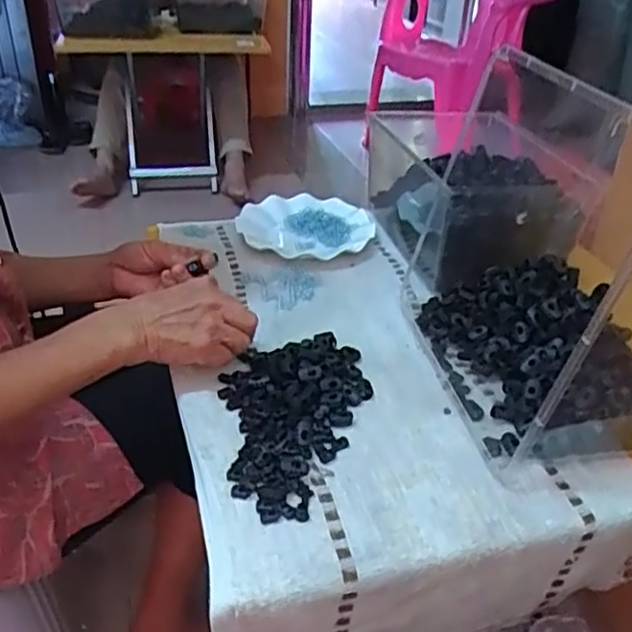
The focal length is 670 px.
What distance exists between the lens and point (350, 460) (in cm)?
56.6

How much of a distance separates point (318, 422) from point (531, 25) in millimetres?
2211

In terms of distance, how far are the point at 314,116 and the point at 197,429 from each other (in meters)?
2.199

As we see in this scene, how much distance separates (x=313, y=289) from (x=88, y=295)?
0.252 meters

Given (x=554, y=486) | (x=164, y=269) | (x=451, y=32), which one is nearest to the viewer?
(x=554, y=486)

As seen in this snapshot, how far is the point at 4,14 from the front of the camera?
5.018 feet

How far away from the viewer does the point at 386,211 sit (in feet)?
3.116

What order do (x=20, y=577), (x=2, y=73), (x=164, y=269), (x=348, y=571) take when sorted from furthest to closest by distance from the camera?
(x=2, y=73)
(x=164, y=269)
(x=20, y=577)
(x=348, y=571)

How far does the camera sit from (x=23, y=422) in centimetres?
63.6

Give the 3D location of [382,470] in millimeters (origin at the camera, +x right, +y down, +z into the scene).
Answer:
(54, 127, 554)

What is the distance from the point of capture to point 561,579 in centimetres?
56.7

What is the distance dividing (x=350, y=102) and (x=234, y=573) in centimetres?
240.6

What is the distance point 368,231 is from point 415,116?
1.808 metres

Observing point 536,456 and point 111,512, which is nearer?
point 536,456

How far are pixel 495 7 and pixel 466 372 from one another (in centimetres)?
159.7

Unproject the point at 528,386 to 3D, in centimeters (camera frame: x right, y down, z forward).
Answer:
(19.3, 6.4, 61.1)

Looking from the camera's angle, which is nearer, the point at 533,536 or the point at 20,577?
the point at 533,536

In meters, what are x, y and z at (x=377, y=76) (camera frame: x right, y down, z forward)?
(0.189, -0.739, 2.079)

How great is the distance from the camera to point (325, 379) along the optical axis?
61.7 centimetres

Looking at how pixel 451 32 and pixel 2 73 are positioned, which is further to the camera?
pixel 451 32

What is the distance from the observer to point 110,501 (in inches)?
26.10

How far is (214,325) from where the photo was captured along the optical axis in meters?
0.602

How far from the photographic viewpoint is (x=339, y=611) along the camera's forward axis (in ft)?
1.598
